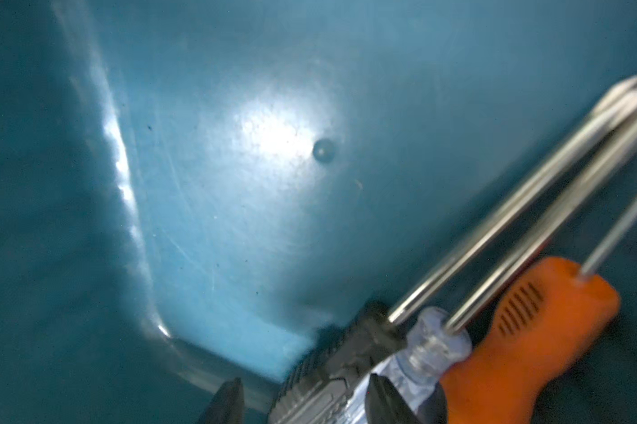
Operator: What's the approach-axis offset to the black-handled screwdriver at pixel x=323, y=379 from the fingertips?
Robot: About 11 mm.
